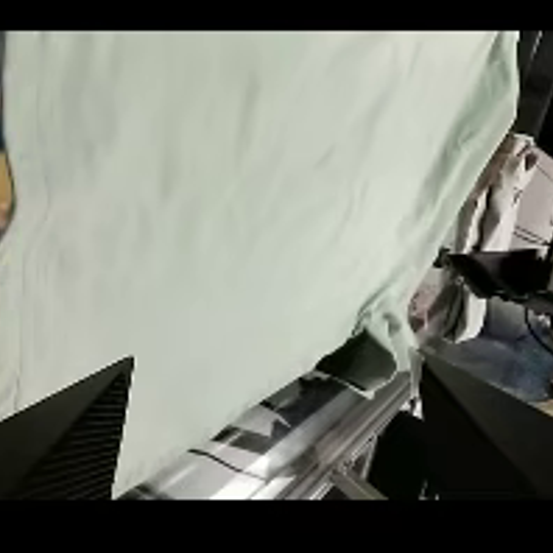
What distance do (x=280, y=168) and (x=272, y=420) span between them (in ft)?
0.760

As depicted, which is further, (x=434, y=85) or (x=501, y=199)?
(x=501, y=199)

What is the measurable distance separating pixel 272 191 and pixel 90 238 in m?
0.149

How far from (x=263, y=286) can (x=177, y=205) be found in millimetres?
129

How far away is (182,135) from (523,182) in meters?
0.819

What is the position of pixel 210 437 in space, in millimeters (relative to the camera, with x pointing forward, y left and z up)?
(470, 46, -113)

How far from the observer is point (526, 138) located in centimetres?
100.7

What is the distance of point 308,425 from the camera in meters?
0.125

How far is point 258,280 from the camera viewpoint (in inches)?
17.15

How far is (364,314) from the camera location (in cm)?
64.6

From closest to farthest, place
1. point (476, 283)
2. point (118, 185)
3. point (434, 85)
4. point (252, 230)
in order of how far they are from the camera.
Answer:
point (118, 185) < point (252, 230) < point (434, 85) < point (476, 283)

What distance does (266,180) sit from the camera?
15.68 inches

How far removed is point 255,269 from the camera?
1.403ft

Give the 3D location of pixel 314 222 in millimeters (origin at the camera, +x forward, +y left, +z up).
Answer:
(477, -27, 39)

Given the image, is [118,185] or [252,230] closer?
[118,185]

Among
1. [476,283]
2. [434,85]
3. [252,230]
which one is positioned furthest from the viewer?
[476,283]

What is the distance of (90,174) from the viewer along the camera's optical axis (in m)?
0.273

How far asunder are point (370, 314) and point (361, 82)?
0.265m

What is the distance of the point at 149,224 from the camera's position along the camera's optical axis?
12.50 inches

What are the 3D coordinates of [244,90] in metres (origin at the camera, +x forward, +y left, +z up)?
(0.343, 0.016, 0.095)

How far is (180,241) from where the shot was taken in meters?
0.345

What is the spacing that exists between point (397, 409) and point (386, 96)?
0.496 m

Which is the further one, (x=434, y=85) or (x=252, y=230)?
(x=434, y=85)
